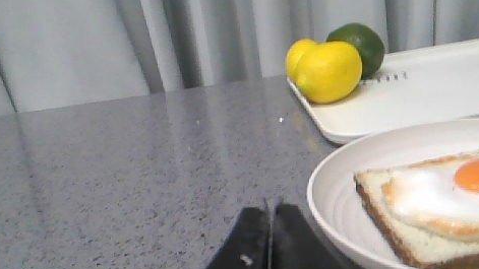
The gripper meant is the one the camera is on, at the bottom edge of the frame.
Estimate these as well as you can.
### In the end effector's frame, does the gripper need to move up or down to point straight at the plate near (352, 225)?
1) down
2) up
1

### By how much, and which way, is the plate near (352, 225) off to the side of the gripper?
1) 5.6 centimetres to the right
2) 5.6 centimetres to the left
1

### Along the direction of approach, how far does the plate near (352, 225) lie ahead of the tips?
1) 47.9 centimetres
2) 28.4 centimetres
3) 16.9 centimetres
3

